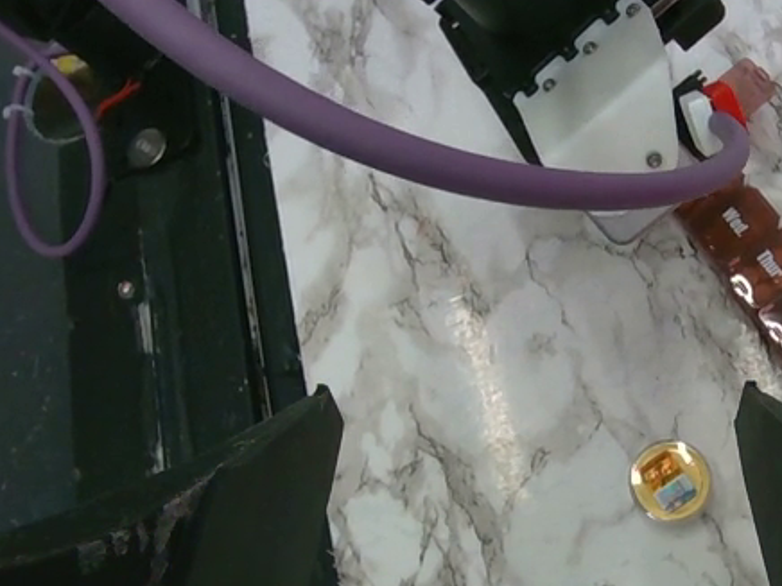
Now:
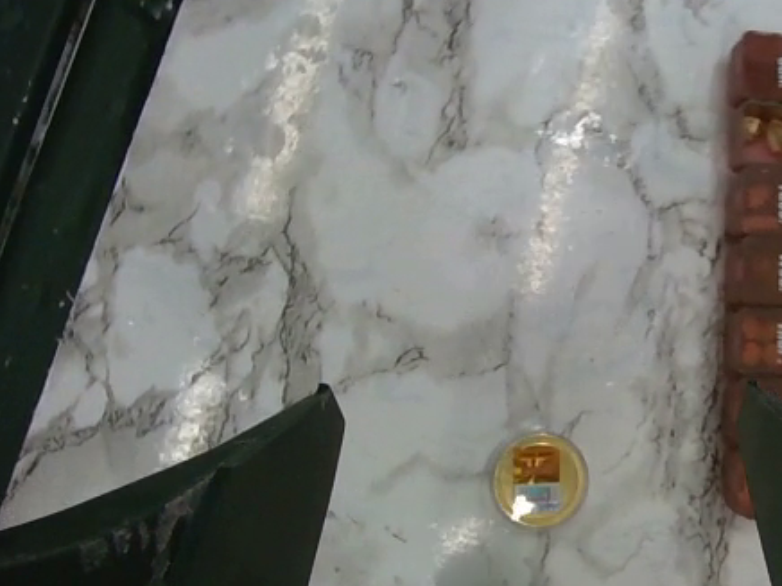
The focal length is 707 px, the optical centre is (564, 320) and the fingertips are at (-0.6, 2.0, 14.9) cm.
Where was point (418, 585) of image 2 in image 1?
out of view
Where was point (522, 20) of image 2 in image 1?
[475, 214]
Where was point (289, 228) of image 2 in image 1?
[421, 430]
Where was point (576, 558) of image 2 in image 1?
[746, 524]
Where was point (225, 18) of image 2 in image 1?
[324, 341]
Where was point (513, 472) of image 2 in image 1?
[648, 487]
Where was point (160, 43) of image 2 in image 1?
[303, 380]
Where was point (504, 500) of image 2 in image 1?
[655, 510]
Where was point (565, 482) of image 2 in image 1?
[688, 469]
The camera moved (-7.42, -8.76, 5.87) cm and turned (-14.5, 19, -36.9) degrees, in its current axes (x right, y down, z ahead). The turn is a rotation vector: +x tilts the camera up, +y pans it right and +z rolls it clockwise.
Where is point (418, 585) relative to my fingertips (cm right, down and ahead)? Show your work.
Same point in image 1: out of view, so can't triangulate
Depth by eye ~ 27.9 cm
Right of the camera = (x - centre x) * depth / focal length = (418 - 564) * 27.9 / 707 = -5.8 cm
Down from the camera = (y - centre y) * depth / focal length = (585 - 320) * 27.9 / 707 = 10.5 cm
Offset = (right, down, depth) - fingertips = (-5.8, 10.5, 27.9) - (-0.6, 2.0, 14.9) = (-5.2, 8.5, 13.0) cm
Between the fingers? no
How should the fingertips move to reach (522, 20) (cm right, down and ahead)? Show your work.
Same point in image 1: (475, 214)
Lens distortion: small
Corrected for the turn = (475, 214) rotated by (14.5, -19, 36.9) degrees = (378, -108)
Shift in x = 378 - 522 = -144 px
Pixels from centre = 378 - 564 = -186 px
Depth = (focal length * move right - pixels from centre * move ahead) / shift = (707 * (-7.42) - (-186) * 5.87) / (-144) = (-5245.94 - (-1091.82)) / (-144) = -4154.12 / (-144) = 28.8 cm
Right of the camera = (x - centre x) * depth / focal length = (522 - 564) * 28.8 / 707 = -1.7 cm
Down from the camera = (y - centre y) * depth / focal length = (20 - 320) * 28.8 / 707 = -12.2 cm
Offset = (right, down, depth) - fingertips = (-1.7, -12.2, 28.8) - (-0.6, 2.0, 14.9) = (-1.1, -14.2, 13.9) cm
Between the fingers? no
